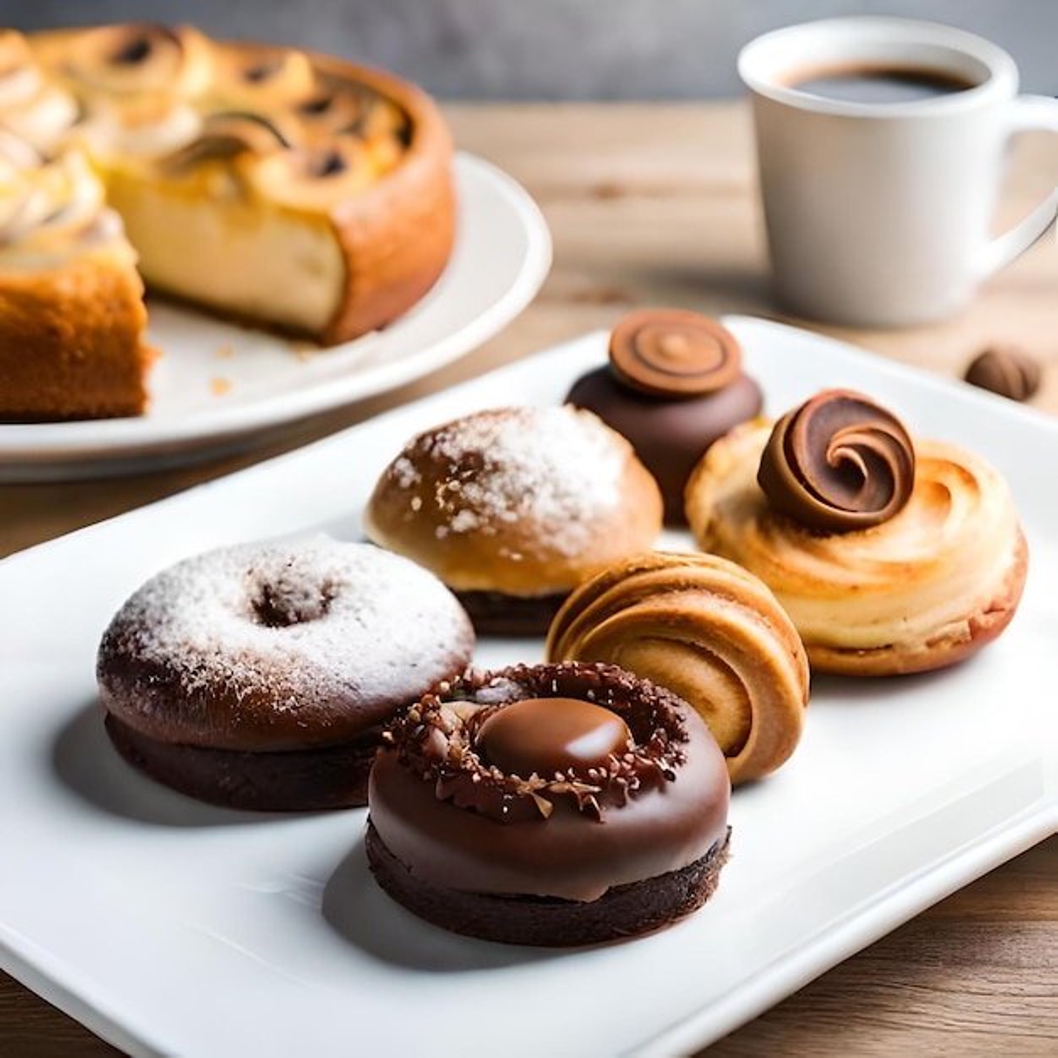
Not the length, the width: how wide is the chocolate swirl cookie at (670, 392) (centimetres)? Approx. 5.3 centimetres
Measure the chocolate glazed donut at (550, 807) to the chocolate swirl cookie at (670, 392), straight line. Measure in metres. Approx. 0.187 metres
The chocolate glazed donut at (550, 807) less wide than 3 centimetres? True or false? False
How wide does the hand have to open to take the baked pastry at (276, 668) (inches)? Approx. 2.9 inches
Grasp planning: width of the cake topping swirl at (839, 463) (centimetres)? Approx. 3.4 centimetres
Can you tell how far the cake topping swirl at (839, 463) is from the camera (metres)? Approx. 0.586 metres
